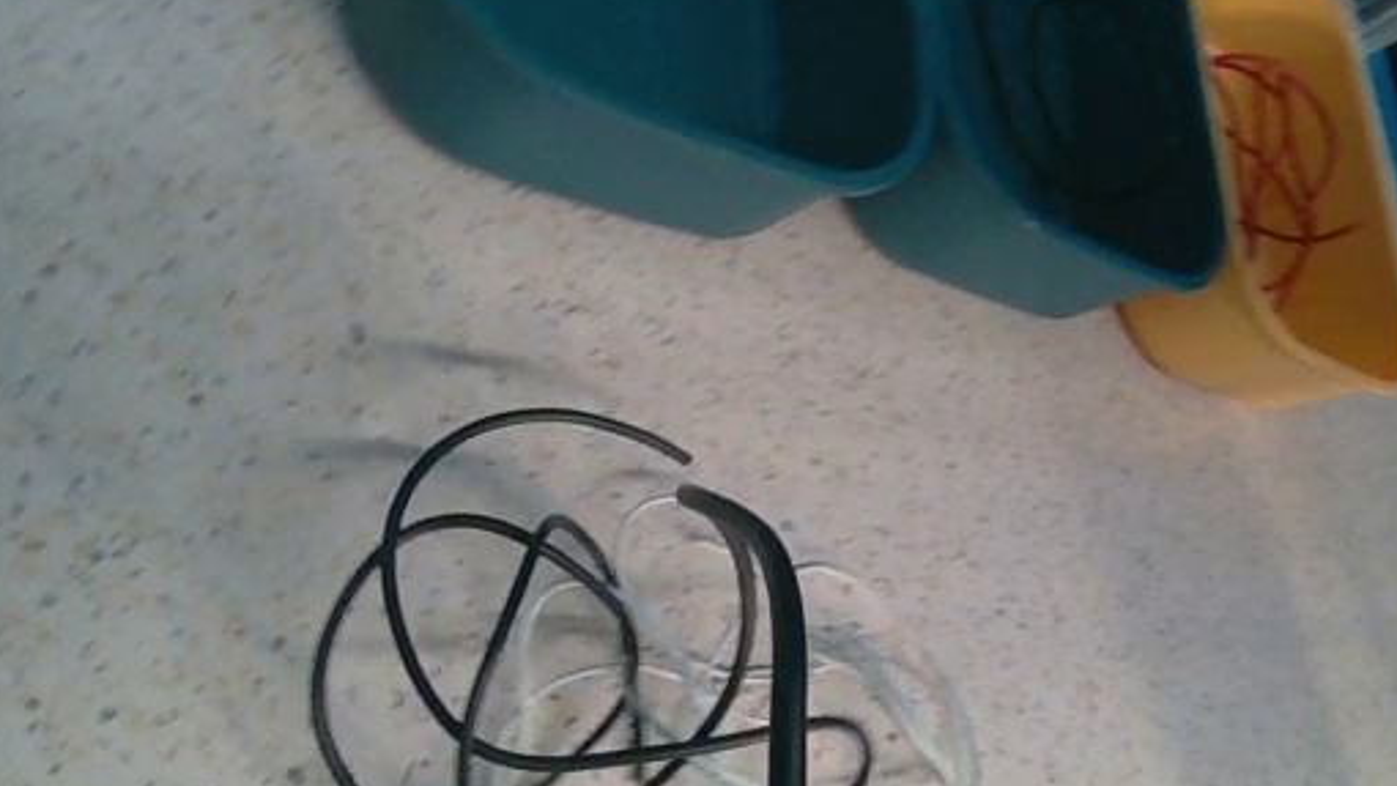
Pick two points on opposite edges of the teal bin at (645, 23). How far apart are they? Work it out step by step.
Actual size ≈ 16.1 cm
Edges: (351, 32), (913, 32)
Size in the image = 913 - 351 = 562 px
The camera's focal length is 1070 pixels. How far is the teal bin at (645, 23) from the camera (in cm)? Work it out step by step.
Depth = focal length · actual size / size in the image = 1070 · 16.1 / 562 = 30.7 cm
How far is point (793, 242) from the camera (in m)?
0.362
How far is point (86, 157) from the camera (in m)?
0.234
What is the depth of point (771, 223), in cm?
32.2
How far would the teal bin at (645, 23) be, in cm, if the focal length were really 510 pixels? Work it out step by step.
Depth = focal length · actual size / size in the image = 510 · 16.1 / 562 = 14.6 cm
